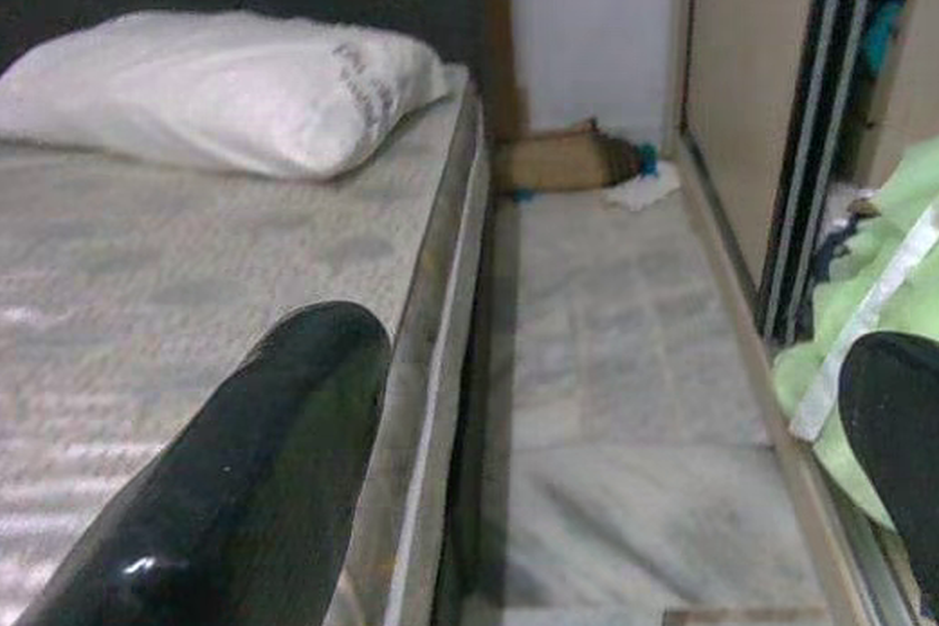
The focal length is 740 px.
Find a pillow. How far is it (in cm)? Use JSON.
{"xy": [282, 98], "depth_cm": 97.2}
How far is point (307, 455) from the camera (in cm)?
7.3
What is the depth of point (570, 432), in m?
1.175
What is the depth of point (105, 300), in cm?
79.3
